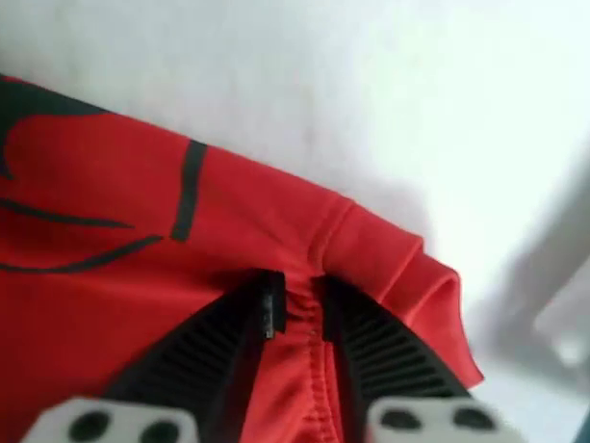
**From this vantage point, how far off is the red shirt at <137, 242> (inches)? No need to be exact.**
It's roughly 4 inches from the lens.

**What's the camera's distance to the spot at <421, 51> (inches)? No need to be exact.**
4 inches.

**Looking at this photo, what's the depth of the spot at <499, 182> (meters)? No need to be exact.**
Maybe 0.10 meters.

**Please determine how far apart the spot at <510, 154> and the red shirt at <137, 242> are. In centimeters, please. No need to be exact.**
I'd say 9 centimeters.

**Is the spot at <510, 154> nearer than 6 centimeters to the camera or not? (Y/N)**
N

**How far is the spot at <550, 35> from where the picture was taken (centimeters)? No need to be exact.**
The depth is 9 centimeters.

